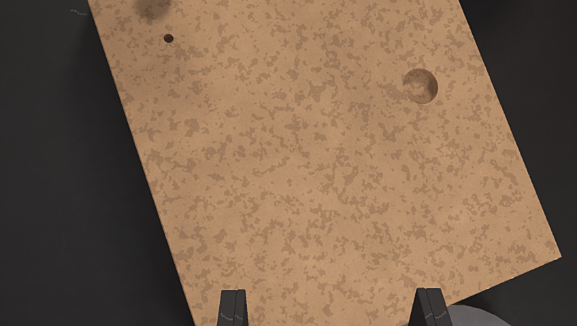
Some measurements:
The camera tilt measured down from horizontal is 78 degrees.
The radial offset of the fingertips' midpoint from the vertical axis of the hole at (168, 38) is 118 mm.
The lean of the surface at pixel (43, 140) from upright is 90 degrees.
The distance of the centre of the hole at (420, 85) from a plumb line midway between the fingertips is 113 mm.
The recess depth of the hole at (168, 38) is 5 mm.
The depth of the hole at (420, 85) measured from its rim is 5 mm.
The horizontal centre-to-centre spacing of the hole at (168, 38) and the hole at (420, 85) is 119 mm.
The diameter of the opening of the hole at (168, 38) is 4 mm.
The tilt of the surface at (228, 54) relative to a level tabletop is 0 degrees.
